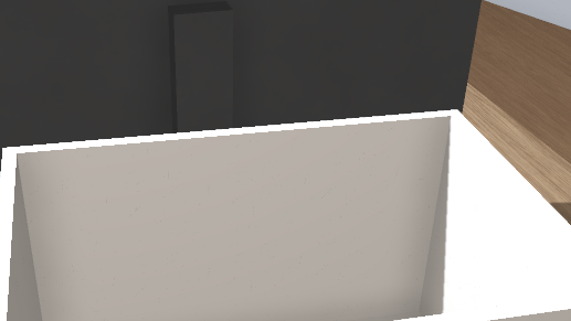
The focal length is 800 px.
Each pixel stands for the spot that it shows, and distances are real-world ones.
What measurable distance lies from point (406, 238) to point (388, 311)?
0.087 metres

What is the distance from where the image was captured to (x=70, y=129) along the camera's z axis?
0.760 metres

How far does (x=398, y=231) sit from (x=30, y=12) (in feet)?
1.255

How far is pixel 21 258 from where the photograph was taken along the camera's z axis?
0.564 m

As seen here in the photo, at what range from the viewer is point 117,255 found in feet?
2.221

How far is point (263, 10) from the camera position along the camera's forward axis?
767 millimetres

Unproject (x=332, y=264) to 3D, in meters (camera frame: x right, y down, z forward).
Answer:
(0.044, 0.096, 0.742)

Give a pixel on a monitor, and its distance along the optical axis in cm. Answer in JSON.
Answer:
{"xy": [139, 21], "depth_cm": 73.1}

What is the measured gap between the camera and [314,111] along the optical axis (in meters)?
0.842

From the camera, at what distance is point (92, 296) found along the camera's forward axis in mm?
691

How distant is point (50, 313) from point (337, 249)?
262 mm

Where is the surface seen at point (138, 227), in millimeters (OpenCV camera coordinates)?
(-124, 57, 669)

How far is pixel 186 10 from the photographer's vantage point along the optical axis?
722mm

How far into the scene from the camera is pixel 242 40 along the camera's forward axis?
0.775 metres

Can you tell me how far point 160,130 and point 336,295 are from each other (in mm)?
236
